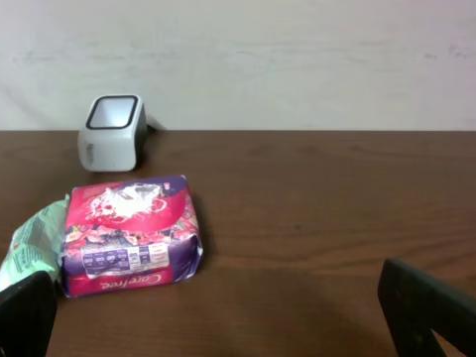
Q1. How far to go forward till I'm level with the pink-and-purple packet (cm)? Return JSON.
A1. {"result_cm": 15.9}

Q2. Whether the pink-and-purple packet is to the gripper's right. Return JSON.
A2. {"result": false}

